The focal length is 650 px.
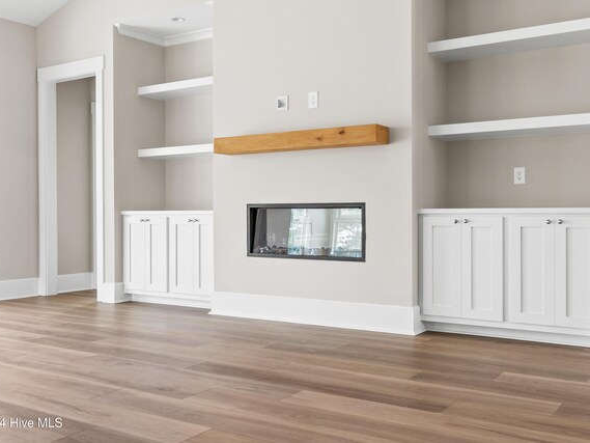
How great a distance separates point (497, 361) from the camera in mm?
3444

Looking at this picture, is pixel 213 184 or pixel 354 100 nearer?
pixel 354 100

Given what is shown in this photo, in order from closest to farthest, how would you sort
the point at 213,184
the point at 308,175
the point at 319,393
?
the point at 319,393 < the point at 308,175 < the point at 213,184

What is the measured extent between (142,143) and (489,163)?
3.18 metres

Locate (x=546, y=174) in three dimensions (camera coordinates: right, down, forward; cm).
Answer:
(165, -31, 428)

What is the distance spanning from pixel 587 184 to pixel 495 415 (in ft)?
7.12

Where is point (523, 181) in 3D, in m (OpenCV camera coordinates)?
(1.52, -0.27, 4.35)

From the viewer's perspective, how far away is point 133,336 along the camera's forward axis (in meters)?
4.21

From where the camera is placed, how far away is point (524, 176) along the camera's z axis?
4.35 meters

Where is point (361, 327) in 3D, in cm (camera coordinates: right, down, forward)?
(45, 71, 440)

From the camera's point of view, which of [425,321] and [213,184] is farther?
[213,184]

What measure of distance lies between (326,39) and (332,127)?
615 millimetres

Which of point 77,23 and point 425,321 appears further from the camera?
point 77,23

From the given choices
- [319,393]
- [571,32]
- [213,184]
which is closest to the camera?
[319,393]

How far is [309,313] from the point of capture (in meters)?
4.64

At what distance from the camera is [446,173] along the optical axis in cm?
465

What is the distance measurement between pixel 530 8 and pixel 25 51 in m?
4.63

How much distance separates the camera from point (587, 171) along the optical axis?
4131 mm

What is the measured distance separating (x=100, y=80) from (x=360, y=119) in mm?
2678

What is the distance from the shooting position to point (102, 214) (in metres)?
5.90

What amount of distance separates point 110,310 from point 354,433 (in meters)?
3.49

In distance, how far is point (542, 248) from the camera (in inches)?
152

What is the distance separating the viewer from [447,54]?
4415 millimetres
